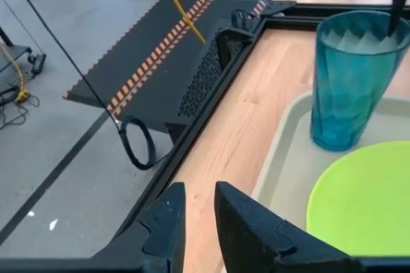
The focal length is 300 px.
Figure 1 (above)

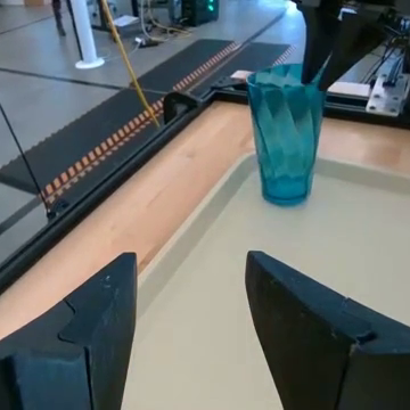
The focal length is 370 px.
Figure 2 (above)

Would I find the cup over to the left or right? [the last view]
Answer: right
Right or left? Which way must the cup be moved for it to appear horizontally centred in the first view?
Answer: left
